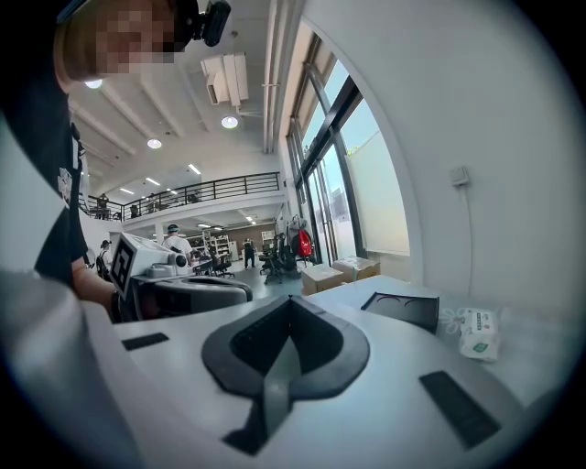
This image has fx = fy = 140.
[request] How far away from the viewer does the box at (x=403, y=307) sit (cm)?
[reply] 34.8 cm
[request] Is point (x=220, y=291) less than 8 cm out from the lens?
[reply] No
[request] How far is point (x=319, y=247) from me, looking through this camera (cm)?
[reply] 328.1 cm
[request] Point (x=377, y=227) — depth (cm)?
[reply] 145.6 cm
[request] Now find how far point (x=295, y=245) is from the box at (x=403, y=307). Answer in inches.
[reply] 117.6 in
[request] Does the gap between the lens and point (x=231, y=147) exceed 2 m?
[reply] Yes
